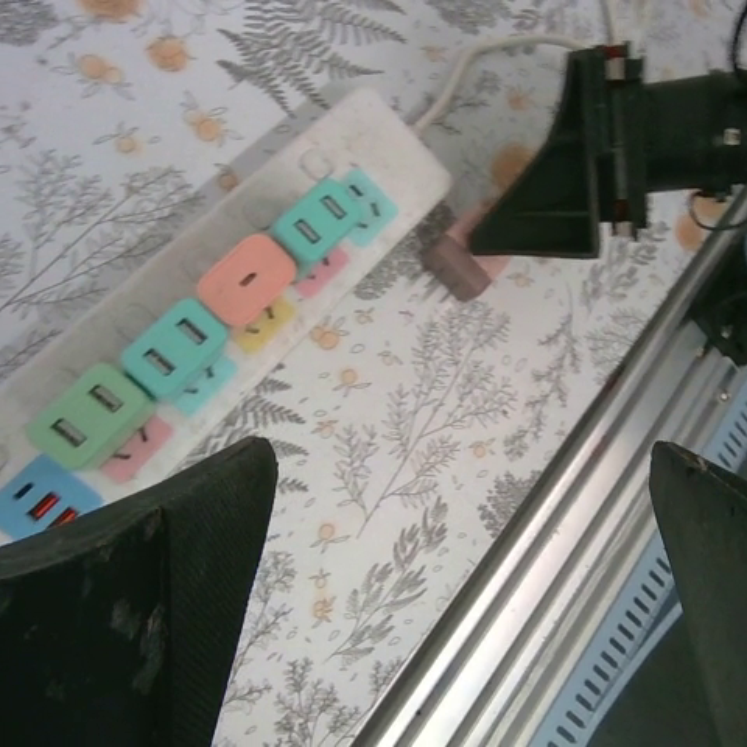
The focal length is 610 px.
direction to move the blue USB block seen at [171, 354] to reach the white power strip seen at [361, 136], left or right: right
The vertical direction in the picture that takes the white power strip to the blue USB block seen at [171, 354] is down.
